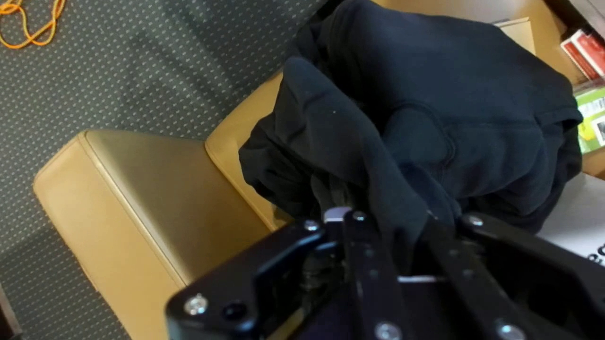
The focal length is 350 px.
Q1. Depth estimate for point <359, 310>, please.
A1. 7.4 cm

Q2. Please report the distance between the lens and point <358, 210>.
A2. 13.9 cm

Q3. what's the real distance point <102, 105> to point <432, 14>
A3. 102.1 cm

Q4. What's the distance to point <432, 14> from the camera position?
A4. 50.4 cm

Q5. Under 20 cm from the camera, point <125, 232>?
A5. No

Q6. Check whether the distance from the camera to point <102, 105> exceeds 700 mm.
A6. Yes

